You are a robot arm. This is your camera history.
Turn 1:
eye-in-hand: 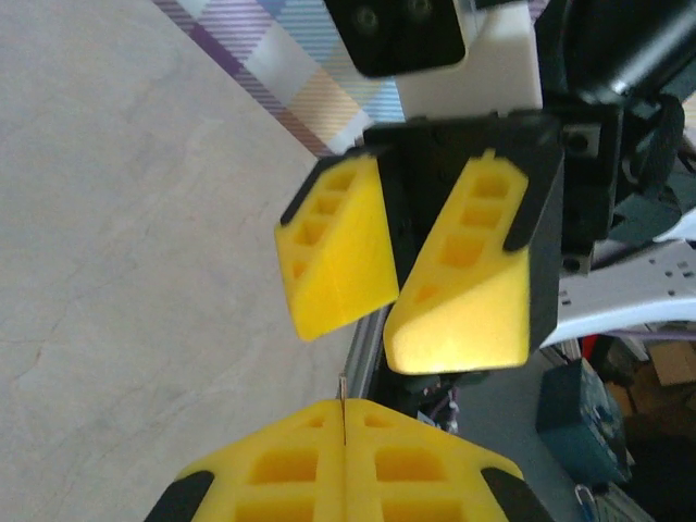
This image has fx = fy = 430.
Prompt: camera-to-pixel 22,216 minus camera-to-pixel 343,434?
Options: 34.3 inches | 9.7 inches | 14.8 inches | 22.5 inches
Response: 9.7 inches

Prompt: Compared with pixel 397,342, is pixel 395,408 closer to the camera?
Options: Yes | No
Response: No

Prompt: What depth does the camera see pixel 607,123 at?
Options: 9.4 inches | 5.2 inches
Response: 5.2 inches

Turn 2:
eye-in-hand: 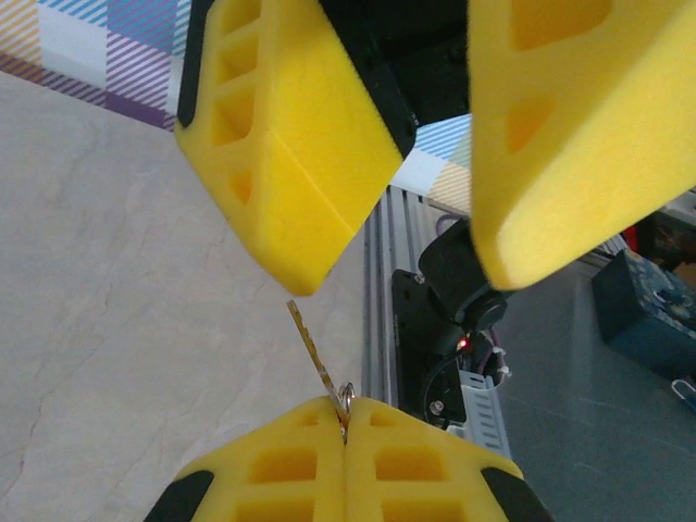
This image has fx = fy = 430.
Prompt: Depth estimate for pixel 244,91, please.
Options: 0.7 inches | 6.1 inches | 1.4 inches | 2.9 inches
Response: 2.9 inches

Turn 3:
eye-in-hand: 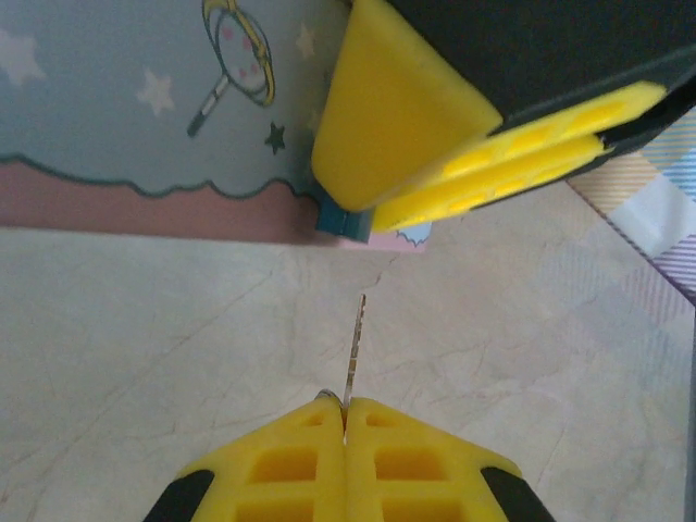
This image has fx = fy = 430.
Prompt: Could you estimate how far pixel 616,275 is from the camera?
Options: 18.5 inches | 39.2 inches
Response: 18.5 inches

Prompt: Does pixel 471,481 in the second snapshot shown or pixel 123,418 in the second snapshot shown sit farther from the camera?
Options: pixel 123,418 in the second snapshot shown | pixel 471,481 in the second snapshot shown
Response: pixel 123,418 in the second snapshot shown

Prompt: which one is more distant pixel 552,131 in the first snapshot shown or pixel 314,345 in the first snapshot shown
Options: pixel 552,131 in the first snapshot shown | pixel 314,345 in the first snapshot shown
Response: pixel 314,345 in the first snapshot shown

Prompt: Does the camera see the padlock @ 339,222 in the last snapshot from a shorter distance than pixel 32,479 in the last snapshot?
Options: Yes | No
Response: Yes

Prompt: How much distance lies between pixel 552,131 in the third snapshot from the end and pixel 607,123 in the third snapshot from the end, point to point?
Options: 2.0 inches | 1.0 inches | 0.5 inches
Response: 1.0 inches

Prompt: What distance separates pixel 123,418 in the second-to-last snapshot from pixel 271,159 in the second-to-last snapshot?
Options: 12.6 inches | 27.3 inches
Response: 12.6 inches

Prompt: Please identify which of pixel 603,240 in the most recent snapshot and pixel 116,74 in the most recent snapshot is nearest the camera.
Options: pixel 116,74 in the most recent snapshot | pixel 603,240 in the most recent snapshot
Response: pixel 116,74 in the most recent snapshot

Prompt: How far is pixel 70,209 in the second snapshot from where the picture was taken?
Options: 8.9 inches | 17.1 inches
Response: 17.1 inches

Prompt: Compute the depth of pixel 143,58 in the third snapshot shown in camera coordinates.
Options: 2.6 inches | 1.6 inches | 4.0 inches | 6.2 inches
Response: 2.6 inches

